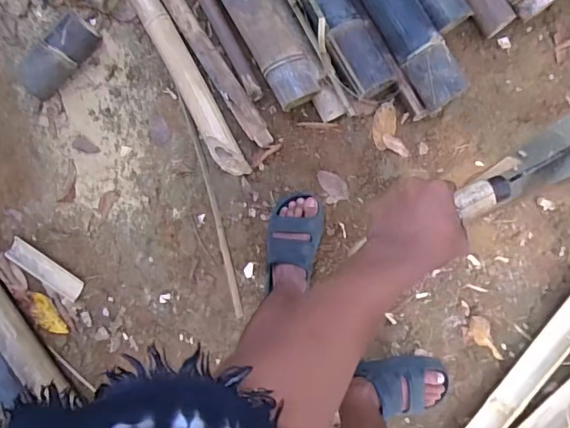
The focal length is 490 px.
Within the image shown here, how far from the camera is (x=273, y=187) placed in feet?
3.674

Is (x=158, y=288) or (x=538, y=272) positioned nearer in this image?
(x=538, y=272)

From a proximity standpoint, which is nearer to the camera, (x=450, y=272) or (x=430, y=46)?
(x=430, y=46)

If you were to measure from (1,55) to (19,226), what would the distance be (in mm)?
447

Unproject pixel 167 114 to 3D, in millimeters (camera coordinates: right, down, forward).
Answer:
(-284, -241, 1161)

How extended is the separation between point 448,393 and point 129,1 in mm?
1150

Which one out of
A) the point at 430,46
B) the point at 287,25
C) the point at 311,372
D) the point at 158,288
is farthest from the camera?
the point at 158,288

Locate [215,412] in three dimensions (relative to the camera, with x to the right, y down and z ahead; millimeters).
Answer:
(-37, 104, 260)

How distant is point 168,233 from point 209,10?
1.749 ft

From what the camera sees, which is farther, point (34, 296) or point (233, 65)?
point (34, 296)

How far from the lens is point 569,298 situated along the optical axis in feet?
3.482

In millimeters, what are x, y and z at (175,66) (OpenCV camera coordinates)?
(-246, -332, 1071)

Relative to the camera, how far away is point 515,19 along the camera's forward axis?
3.396 feet

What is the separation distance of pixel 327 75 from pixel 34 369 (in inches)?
39.54

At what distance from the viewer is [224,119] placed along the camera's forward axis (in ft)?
3.610

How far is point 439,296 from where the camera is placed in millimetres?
1094

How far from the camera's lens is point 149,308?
121.6 cm

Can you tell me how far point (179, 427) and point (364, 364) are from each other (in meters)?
0.856

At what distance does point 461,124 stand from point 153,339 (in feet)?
2.909

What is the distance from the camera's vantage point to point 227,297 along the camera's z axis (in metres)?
1.172

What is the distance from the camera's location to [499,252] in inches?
42.33

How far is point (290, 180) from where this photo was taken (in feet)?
3.661

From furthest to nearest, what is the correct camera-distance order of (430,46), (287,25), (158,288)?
1. (158,288)
2. (287,25)
3. (430,46)
